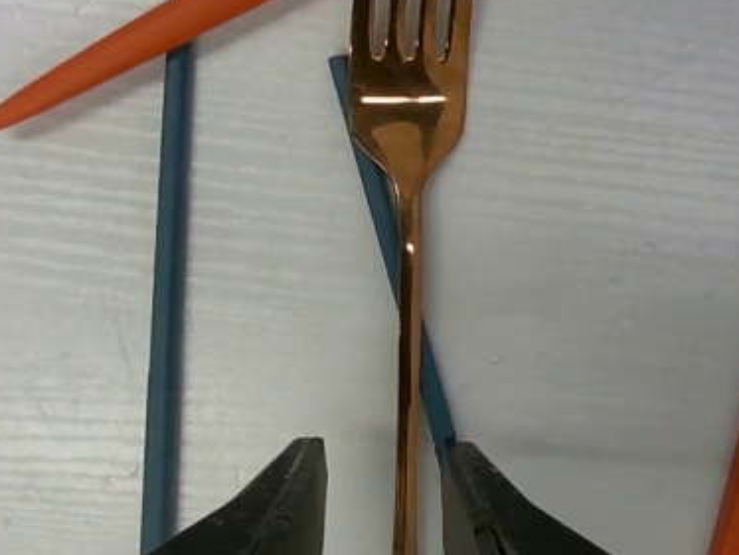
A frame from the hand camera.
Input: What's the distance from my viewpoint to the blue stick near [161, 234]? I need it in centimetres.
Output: 16.5 centimetres
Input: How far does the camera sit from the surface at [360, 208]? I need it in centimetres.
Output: 16.3 centimetres
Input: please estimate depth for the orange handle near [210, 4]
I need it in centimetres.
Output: 15.2 centimetres
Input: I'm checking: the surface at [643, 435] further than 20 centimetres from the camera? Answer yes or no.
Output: no
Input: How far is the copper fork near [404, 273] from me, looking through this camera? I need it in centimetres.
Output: 16.1 centimetres
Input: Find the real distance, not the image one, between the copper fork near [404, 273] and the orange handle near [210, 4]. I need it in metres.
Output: 0.063 metres
